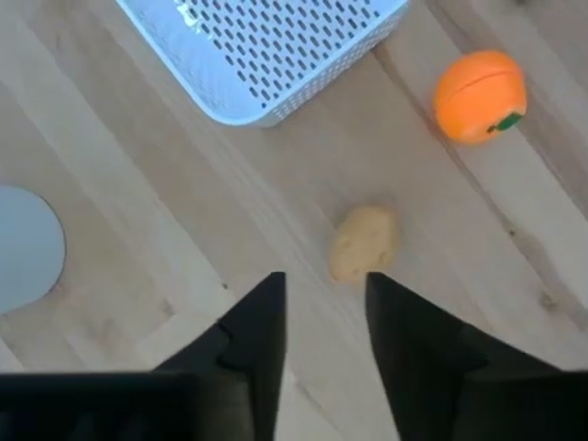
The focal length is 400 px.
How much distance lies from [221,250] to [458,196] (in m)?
0.178

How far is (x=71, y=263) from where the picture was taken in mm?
318

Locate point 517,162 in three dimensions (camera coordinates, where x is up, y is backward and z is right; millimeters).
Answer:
(40, -274, 155)

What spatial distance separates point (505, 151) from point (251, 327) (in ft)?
0.862

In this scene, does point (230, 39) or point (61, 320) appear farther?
point (61, 320)

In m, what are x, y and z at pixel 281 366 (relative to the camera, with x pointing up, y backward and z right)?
(-0.035, -0.093, -0.003)

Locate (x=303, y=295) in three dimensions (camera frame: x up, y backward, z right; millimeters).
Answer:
(-57, -299, 7)

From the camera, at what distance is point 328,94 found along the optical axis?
285 millimetres

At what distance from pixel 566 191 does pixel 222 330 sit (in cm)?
28.6

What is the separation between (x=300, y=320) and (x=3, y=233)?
214 millimetres

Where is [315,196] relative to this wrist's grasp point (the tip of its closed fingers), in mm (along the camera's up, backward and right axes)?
(38, -183, 6)

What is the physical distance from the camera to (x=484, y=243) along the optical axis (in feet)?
0.920

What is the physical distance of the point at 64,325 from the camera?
323 mm

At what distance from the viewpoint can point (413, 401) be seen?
76 millimetres

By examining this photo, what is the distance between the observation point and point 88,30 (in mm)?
301

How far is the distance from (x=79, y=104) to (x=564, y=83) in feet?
1.153

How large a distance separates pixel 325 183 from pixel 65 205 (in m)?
0.207

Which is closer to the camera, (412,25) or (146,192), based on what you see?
(412,25)

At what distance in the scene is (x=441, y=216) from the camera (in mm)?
283

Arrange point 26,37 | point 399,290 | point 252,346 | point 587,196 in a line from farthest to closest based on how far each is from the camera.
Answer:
1. point 26,37
2. point 587,196
3. point 399,290
4. point 252,346

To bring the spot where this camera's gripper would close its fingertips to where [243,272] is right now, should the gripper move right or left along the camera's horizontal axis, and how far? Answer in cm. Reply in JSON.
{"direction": "left", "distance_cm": 4.9}

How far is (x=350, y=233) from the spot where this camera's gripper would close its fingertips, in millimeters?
164

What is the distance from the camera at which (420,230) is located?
0.936ft

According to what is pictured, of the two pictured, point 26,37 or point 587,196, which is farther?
point 26,37

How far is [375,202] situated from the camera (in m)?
0.287

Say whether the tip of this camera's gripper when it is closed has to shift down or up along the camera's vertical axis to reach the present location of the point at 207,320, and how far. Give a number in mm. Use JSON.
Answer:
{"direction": "down", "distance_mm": 58}

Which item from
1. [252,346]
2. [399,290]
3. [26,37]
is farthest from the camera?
[26,37]
